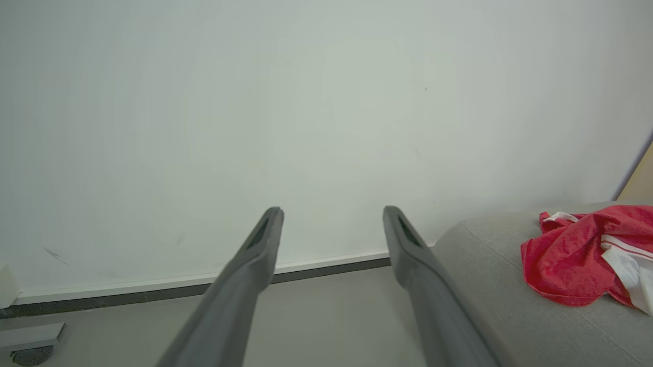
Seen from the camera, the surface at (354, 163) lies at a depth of 68 cm.
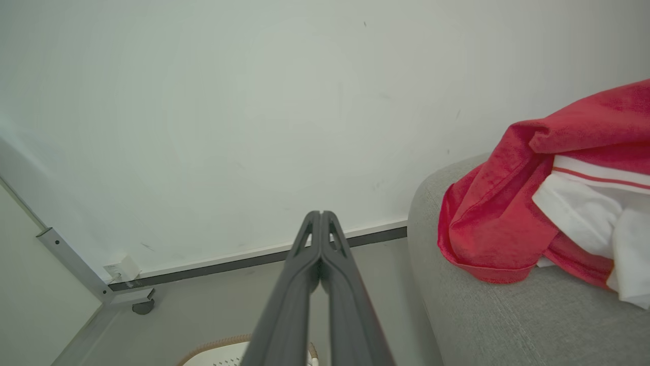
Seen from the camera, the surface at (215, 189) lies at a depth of 74 cm.
